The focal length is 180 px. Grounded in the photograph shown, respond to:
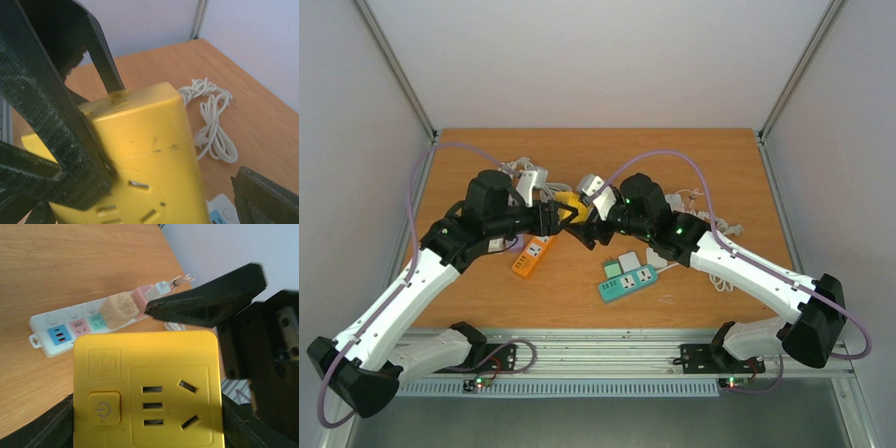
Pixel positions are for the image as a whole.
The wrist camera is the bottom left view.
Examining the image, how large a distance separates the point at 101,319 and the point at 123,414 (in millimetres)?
346

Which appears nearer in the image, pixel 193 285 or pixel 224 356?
pixel 224 356

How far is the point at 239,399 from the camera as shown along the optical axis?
0.629 m

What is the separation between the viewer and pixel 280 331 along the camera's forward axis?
4.91 inches

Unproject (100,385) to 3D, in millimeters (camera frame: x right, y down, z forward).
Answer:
(-19, 20, 74)

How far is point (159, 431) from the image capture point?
0.232 feet

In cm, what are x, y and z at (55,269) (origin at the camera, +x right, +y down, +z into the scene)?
(-21.0, -14.9, 41.3)

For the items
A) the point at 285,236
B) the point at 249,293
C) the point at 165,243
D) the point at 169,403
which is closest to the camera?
the point at 169,403

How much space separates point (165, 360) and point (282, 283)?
68.1 centimetres

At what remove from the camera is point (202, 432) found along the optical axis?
0.063 metres

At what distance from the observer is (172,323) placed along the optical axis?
1.756 feet

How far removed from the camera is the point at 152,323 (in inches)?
20.89

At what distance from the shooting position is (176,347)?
0.075 meters

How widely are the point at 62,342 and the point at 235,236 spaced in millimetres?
656

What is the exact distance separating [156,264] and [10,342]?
0.508 m

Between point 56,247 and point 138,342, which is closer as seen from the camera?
point 138,342

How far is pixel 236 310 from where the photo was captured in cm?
14.5

